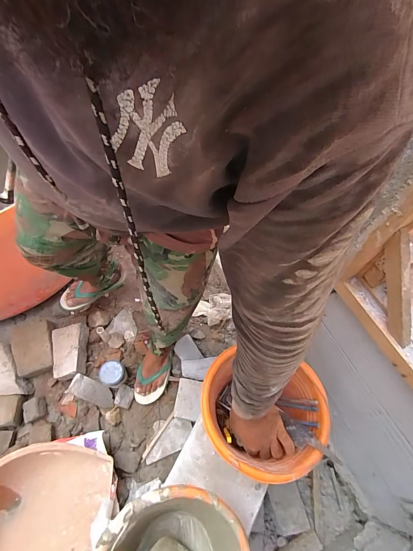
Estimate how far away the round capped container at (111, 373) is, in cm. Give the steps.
Endpoints: (98, 374), (126, 374)
Physical size ~ 11.1 cm
Size in the image = 126 - 98 = 28 px
Focal length ~ 290 px
Distance = focal length * physical size / size in the image = 290 * 11.1 / 28 = 115.0 cm
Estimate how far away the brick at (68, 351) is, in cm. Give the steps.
Endpoints: (70, 325), (72, 379)
Physical size ~ 21.9 cm
Size in the image = sqrt((72 - 70)**2 + (379 - 325)**2) = 54 px
Distance = focal length * physical size / size in the image = 290 * 21.9 / 54 = 117.6 cm
